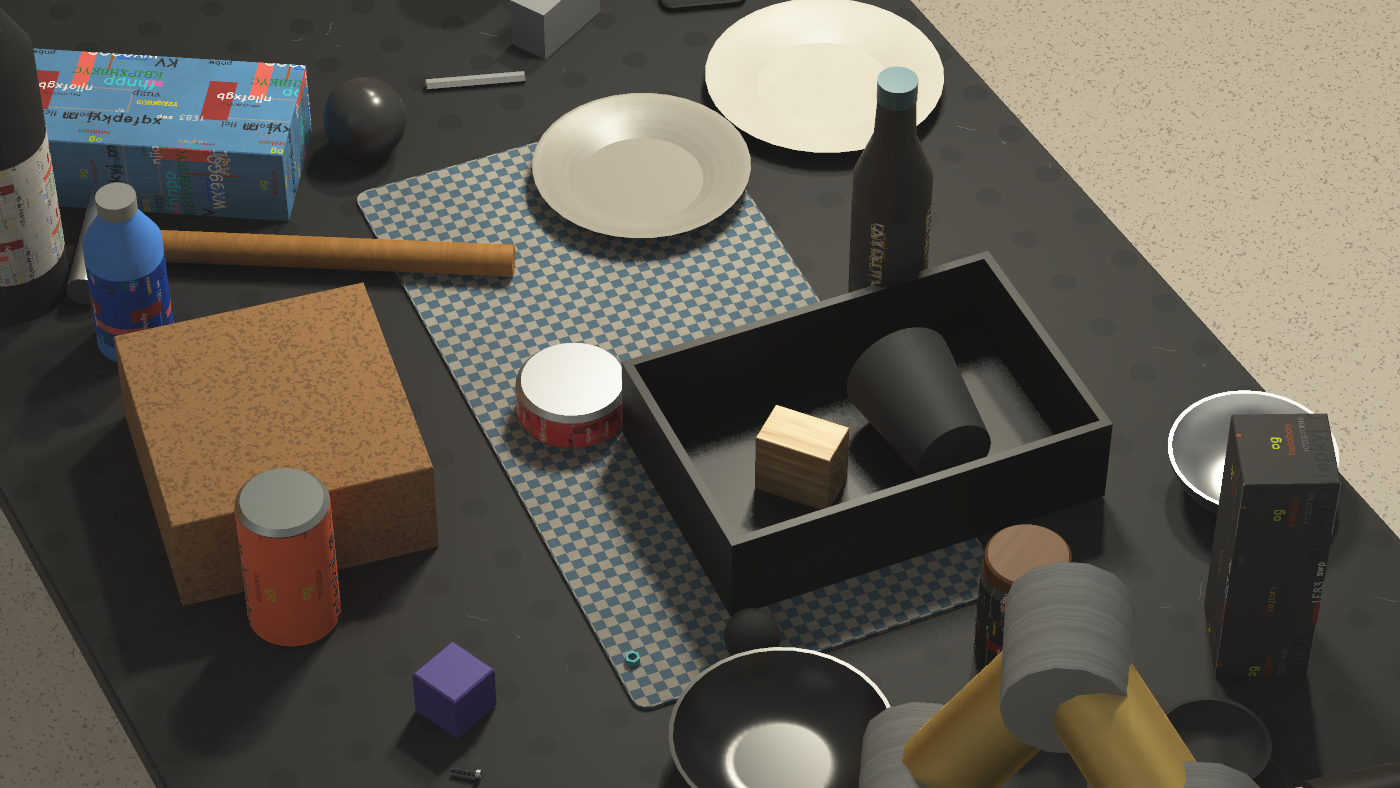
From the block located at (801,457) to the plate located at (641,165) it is 0.39 m.
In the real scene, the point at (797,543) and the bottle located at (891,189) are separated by 0.30 m, point to point.
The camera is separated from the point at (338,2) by 3.17 m.
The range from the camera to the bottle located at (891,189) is 2.79 m.
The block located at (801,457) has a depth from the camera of 2.72 m.
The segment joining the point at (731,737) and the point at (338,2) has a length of 0.87 m.
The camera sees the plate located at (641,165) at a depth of 3.02 m.
